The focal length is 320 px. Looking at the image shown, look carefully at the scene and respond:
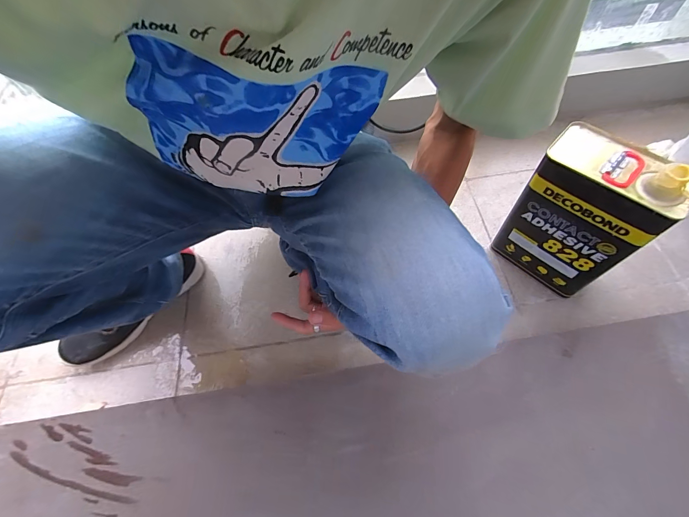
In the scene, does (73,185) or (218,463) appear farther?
(218,463)

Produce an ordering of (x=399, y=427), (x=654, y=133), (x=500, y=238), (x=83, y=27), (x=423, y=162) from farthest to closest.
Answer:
(x=654, y=133) → (x=500, y=238) → (x=399, y=427) → (x=423, y=162) → (x=83, y=27)

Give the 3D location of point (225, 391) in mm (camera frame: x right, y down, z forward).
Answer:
(-182, 206, 502)

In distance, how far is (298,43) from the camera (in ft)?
0.640

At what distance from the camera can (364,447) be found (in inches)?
18.18

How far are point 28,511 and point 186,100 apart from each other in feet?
1.933

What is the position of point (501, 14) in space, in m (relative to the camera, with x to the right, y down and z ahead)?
(0.115, -0.177, 0.230)

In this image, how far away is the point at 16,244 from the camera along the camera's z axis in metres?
0.233

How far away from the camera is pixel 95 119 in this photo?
0.894ft

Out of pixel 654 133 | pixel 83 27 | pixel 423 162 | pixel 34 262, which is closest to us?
pixel 83 27

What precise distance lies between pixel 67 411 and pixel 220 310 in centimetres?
27.4

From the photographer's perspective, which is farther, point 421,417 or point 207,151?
point 421,417

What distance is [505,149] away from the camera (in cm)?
74.1

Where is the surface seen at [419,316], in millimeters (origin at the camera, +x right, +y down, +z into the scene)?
(48, 37, 201)

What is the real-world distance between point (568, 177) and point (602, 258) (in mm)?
134

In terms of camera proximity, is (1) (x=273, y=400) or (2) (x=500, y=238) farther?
(2) (x=500, y=238)

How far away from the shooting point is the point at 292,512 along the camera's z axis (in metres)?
0.428

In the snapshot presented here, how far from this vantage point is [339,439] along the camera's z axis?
470 millimetres

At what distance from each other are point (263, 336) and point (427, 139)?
0.417m

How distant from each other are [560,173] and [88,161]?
531mm

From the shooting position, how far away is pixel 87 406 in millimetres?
532

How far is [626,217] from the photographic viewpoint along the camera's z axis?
0.386 metres
